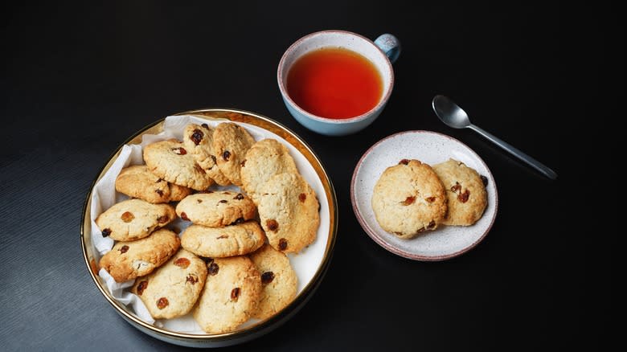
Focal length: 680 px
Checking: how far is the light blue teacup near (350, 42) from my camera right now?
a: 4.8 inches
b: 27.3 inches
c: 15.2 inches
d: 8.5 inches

b

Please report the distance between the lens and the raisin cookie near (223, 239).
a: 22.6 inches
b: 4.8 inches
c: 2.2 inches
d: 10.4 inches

a

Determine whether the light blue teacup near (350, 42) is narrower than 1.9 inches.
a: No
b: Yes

a

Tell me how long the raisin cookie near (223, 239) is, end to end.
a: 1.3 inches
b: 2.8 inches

b

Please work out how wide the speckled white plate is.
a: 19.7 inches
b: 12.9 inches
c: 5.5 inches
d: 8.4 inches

c

